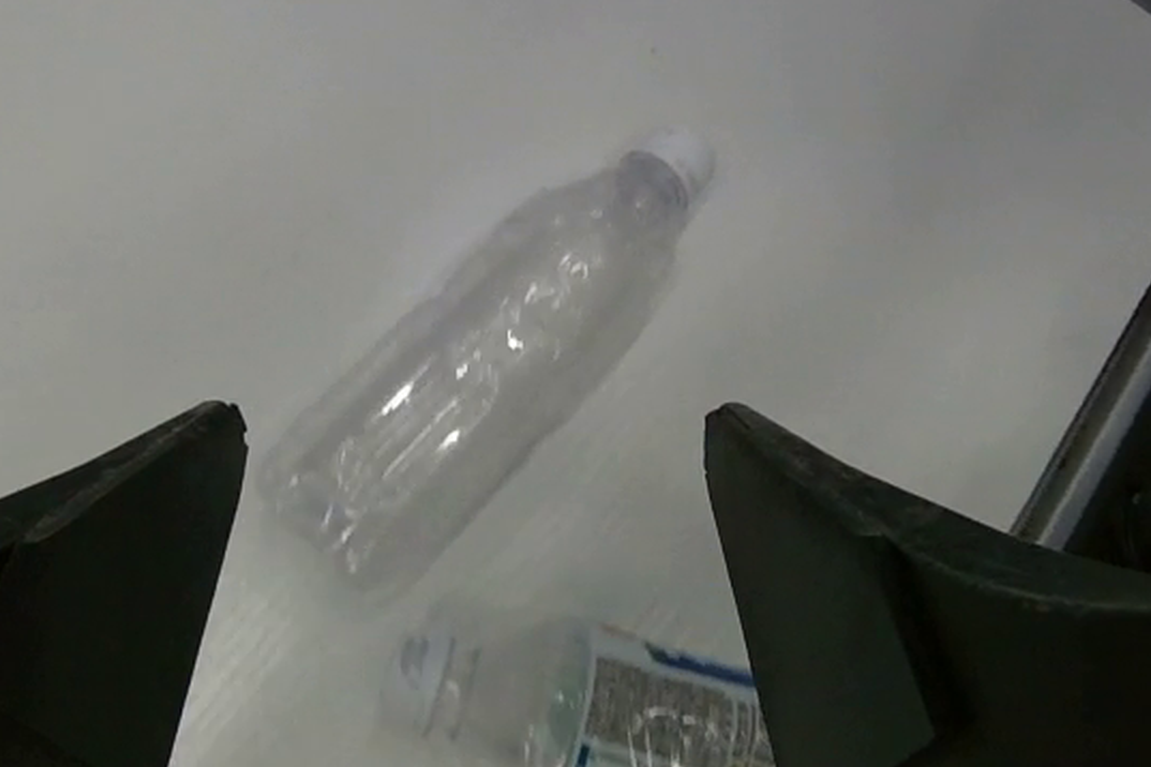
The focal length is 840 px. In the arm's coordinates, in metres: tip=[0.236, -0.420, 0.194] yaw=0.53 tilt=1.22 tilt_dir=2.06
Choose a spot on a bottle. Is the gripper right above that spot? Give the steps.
Bottle: at (397, 457)
Where the gripper would land: (442, 519)
Error right in the image ~ -0.017 m
Error up in the image ~ 0.022 m
Image right, in the arm's axes = (cos(yaw), sin(yaw)) = (cos(0.53), sin(0.53)) = (0.863, 0.506)
Image up, in the arm's axes = (-sin(yaw), cos(yaw)) = (-0.506, 0.863)
Move = error right * image right + error up * image up = -0.017 * (0.863, 0.506) + 0.022 * (-0.506, 0.863) = (-0.026, 0.010) m
Goal = tip + move = (0.236, -0.420) + (-0.026, 0.010) = (0.210, -0.410) m
Distance to move = sqrt((-0.026)**2 + 0.010**2) = 0.028 m
Lined up (within 0.02 m)? 0.028 >= 0.02, so no
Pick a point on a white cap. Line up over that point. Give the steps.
White cap: at (416, 671)
Where the gripper would land: (442, 519)
Error right in the image ~ -0.008 m
Error up in the image ~ -0.052 m
Image right, in the arm's axes = (cos(yaw), sin(yaw)) = (cos(0.53), sin(0.53)) = (0.863, 0.506)
Image up, in the arm's axes = (-sin(yaw), cos(yaw)) = (-0.506, 0.863)
Move = error right * image right + error up * image up = -0.008 * (0.863, 0.506) + (-0.052) * (-0.506, 0.863) = (0.019, -0.049) m
Goal = tip + move = (0.236, -0.420) + (0.019, -0.049) = (0.255, -0.469) m
Distance to move = sqrt(0.019**2 + (-0.049)**2) = 0.053 m
Lined up to begin with (within 0.02 m)? 0.053 >= 0.02, so no
